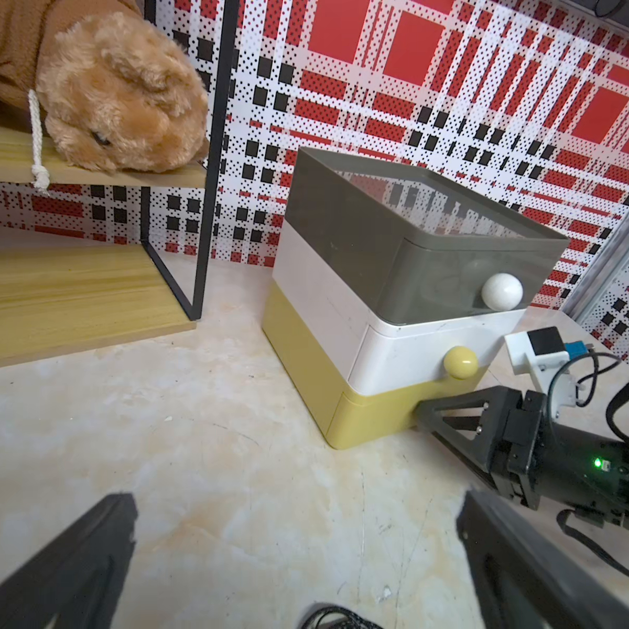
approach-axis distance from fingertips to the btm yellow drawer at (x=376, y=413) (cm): 19.2
